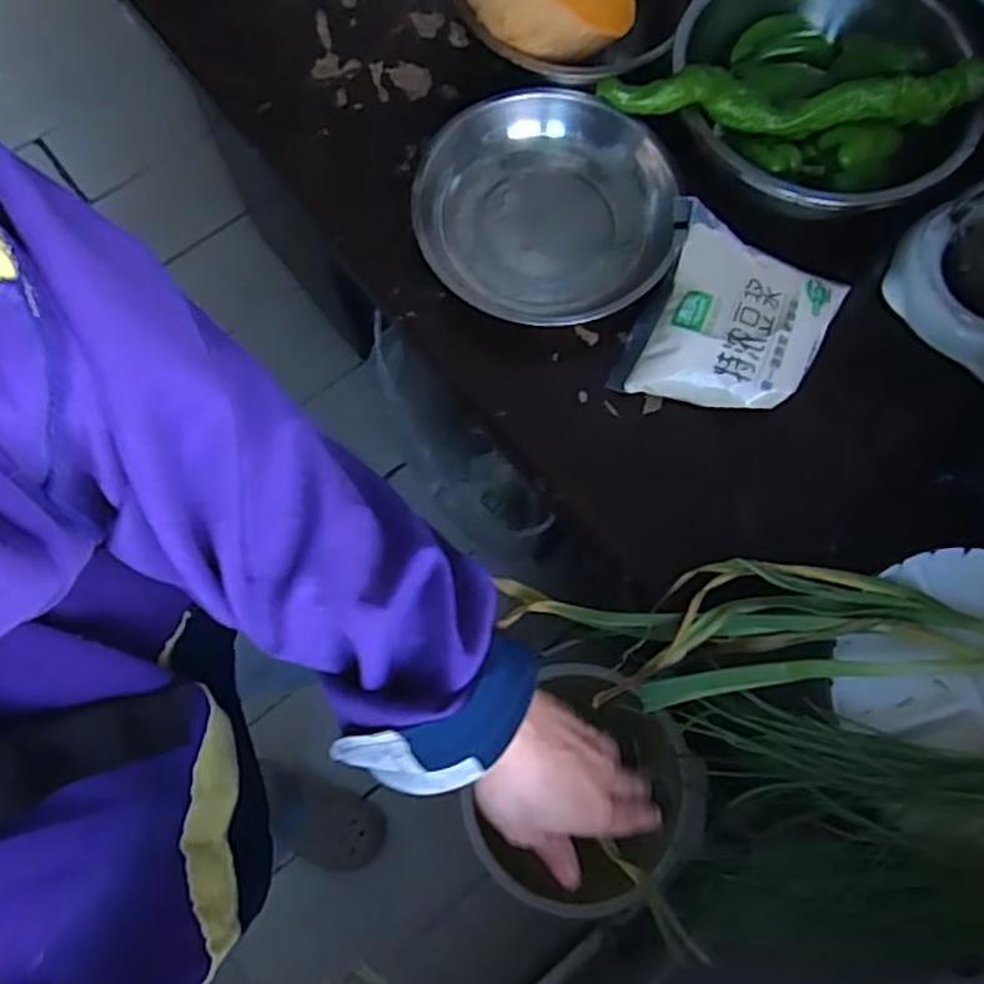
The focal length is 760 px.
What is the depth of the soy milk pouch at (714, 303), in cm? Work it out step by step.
Endpoints: (699, 201), (614, 390)
Real span ~ 14.6 cm
Span in the image = sqrt((699 - 614)**2 + (390 - 201)**2) = 207 px
Distance from the camera = focal length * real span / span in the image = 760 * 14.6 / 207 = 53.6 cm
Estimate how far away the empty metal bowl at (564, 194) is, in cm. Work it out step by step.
Endpoints: (410, 206), (685, 206)
Real span ~ 20.4 cm
Span in the image = 685 - 410 = 275 px
Distance from the camera = focal length * real span / span in the image = 760 * 20.4 / 275 = 56.4 cm
